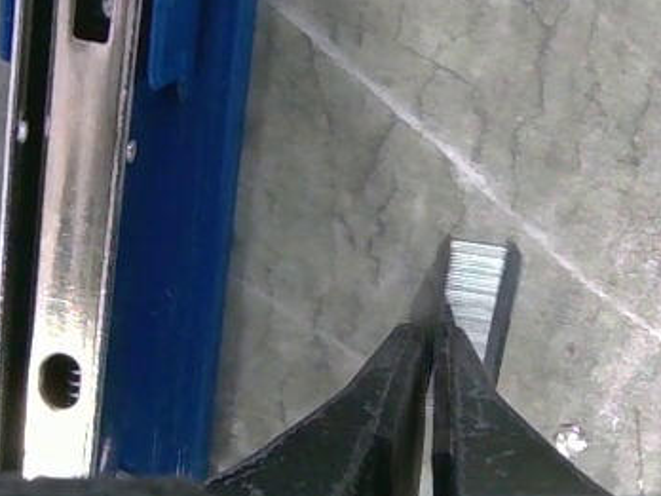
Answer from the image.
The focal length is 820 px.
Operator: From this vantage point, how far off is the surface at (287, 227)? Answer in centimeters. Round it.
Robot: Looks like 15 centimeters.
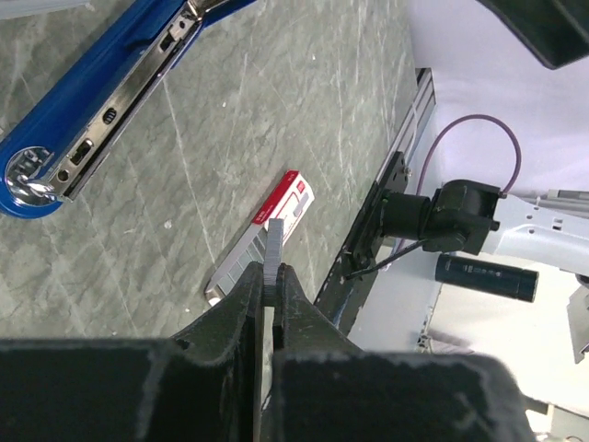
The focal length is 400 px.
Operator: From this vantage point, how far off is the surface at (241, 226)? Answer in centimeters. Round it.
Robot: Looks like 33 centimeters.
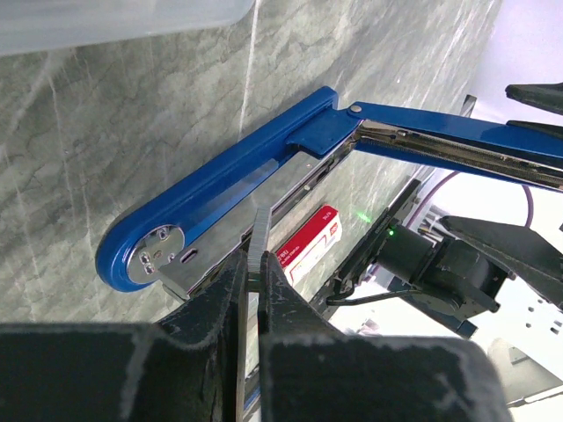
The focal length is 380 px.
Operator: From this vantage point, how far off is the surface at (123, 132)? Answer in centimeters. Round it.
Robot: Looks like 12 centimeters.
